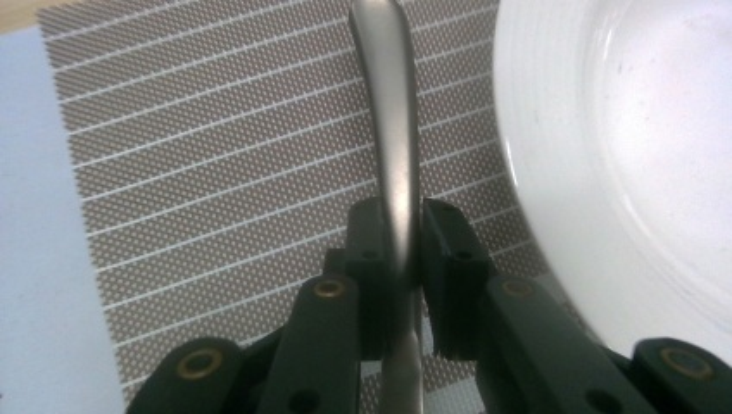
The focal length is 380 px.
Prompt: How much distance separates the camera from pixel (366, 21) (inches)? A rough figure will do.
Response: 4 inches

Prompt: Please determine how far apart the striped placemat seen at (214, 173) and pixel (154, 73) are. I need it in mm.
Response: 45 millimetres

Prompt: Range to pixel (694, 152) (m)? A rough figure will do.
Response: 0.13 metres

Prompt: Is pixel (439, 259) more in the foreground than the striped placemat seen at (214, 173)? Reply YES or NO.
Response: YES

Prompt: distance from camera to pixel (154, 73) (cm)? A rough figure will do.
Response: 14 centimetres

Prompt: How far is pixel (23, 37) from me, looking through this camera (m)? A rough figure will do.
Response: 0.14 metres

